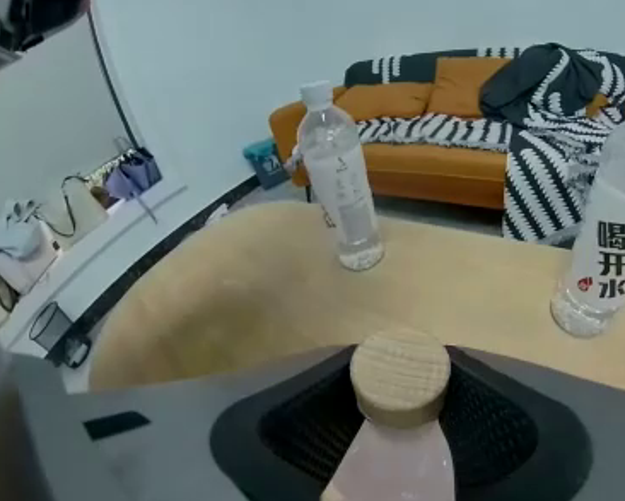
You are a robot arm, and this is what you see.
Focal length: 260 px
Seen from the camera, the spot at pixel column 356, row 74 lies at a depth of 132.5 centimeters.
Seen from the camera, the spot at pixel column 557, row 202 lies at a depth of 52.2 centimeters.
The range from the camera to the spot at pixel column 487, row 31 is 76.0 centimeters.
As the crow flies, the spot at pixel column 246, row 161 to the spot at pixel column 557, row 202 is 186.7 centimeters.
The spot at pixel column 246, row 161 has a depth from the camera of 187.2 centimeters.
For the spot at pixel column 374, row 2 versus the spot at pixel column 514, row 260, closer to the camera is the spot at pixel column 514, row 260.
The range from the camera to the spot at pixel column 393, row 96 is 105.2 centimeters.
